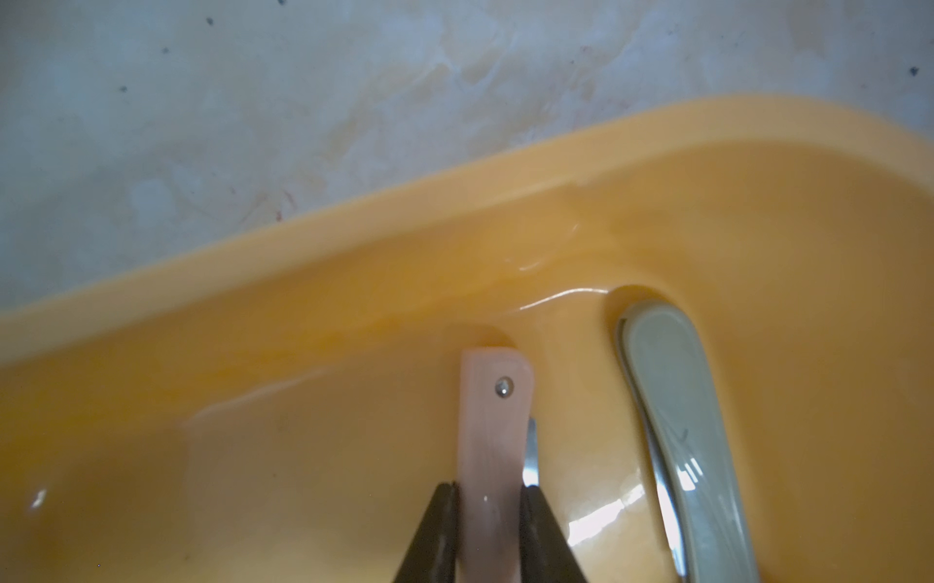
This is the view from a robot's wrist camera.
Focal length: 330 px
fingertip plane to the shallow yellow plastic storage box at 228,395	5 mm
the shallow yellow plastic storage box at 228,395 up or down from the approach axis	Up
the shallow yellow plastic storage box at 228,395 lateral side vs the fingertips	Left
